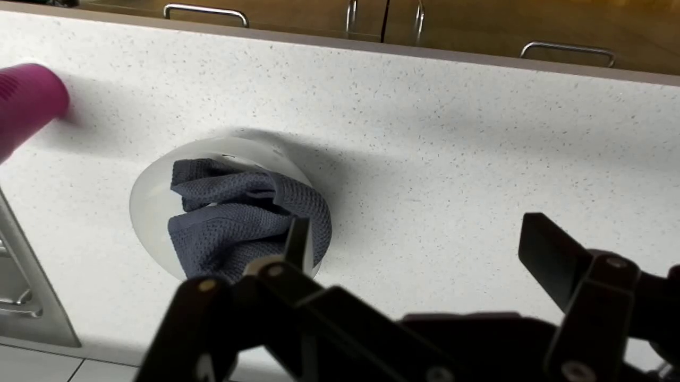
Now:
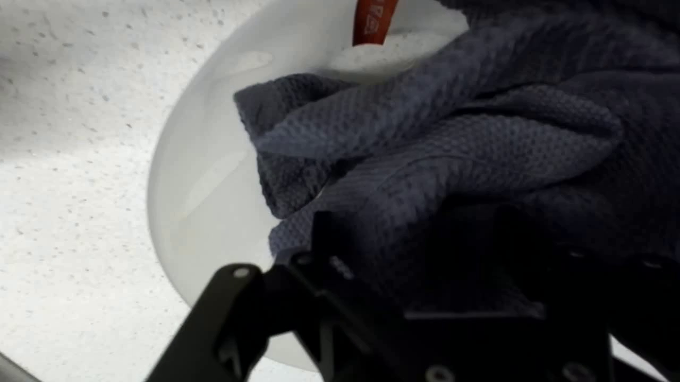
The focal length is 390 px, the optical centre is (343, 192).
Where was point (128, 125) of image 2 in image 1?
[137, 154]
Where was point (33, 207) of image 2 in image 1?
[82, 176]
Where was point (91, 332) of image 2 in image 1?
[84, 249]
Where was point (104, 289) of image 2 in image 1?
[100, 226]
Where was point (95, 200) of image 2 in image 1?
[111, 181]
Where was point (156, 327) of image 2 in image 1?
[121, 256]
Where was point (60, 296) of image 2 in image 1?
[76, 223]
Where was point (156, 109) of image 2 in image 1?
[150, 151]
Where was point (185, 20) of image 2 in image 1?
[170, 124]
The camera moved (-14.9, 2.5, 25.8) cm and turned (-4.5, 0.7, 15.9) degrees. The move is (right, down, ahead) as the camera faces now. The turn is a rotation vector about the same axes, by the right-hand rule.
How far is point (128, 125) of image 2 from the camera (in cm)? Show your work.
In image 1: (137, 154)
Lens distortion: small
Corrected for the turn = (137, 154) rotated by (4.5, -0.7, -15.9) degrees = (123, 182)
Parallax in y = 182 − 125 = 57 px
Pixels from centre = 182 − 192 = -10 px
Depth = (focal length × move down − pixels from centre × move ahead) / parallax = (390 × 2.5 − (-10) × 25.8) / 57 = (975 − (-258)) / 57 = 1233 / 57 = 21.6 cm
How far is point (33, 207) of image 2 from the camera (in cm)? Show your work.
In image 1: (82, 176)
Lens distortion: small
Corrected for the turn = (82, 176) rotated by (4.5, -0.7, -15.9) degrees = (77, 219)
Parallax in x = 77 − 33 = 44 px
Pixels from centre = 77 − 343 = -266 px
Depth = (focal length × move right − pixels from centre × move ahead) / parallax = (390 × (-14.9) − (-266) × 25.8) / 44 = (-5811 − (-6862.8)) / 44 = 1051.8 / 44 = 23.9 cm
